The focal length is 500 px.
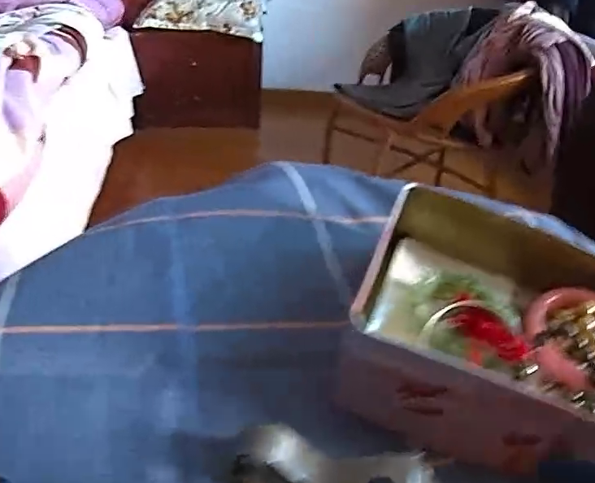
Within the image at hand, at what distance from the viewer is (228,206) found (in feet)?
1.032

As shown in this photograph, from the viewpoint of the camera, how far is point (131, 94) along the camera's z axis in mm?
1726

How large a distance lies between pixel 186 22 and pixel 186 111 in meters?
0.389

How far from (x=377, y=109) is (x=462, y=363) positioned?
44.07 inches

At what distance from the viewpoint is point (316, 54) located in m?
2.338

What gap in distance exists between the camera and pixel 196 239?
0.283 m

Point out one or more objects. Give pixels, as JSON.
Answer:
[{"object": "silver watch band", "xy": [319, 467]}]

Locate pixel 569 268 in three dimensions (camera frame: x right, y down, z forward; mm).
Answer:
(176, 7, 287)

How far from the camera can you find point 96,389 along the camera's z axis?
0.622 feet

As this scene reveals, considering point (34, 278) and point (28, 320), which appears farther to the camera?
point (34, 278)

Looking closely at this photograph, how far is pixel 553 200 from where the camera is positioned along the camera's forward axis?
163.7 centimetres

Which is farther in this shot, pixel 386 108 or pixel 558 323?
pixel 386 108

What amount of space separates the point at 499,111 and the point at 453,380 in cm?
112.7

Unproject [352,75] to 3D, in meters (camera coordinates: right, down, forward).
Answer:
(0.304, -0.841, 2.420)

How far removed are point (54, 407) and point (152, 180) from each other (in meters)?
1.527

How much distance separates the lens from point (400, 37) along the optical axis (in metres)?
1.423

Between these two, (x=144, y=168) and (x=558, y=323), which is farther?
(x=144, y=168)

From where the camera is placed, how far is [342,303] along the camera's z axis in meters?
0.268
